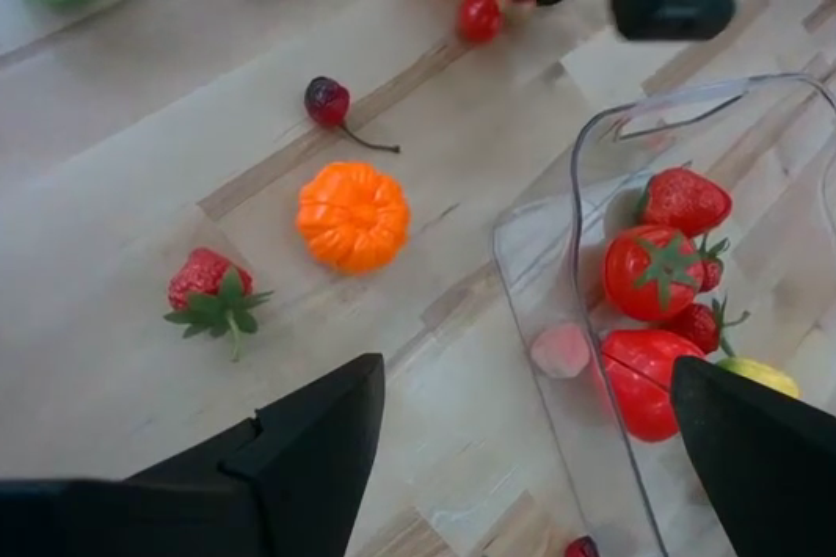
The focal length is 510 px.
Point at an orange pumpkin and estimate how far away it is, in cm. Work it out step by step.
Position in the image: (352, 220)
Endpoints: (297, 218), (408, 218)
Size in the image = 408 − 297 = 111 px
Real size ≈ 4.9 cm
Depth = focal length × real size ÷ size in the image = 510 × 4.9 ÷ 111 = 22.5 cm
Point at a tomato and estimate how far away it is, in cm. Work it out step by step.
Position in the image: (653, 265)
Endpoints: (607, 250), (696, 294)
Size in the image = √((696 − 607)² + (294 − 250)²) = 99 px
Real size ≈ 5.3 cm
Depth = focal length × real size ÷ size in the image = 510 × 5.3 ÷ 99 = 27.3 cm
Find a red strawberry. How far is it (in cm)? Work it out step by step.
Position in the image: (684, 204)
Endpoints: (646, 190), (727, 214)
Size in the image = √((727 − 646)² + (214 − 190)²) = 84 px
Real size ≈ 4.9 cm
Depth = focal length × real size ÷ size in the image = 510 × 4.9 ÷ 84 = 29.8 cm
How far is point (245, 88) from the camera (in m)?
0.25
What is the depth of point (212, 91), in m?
0.24
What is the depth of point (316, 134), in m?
0.26
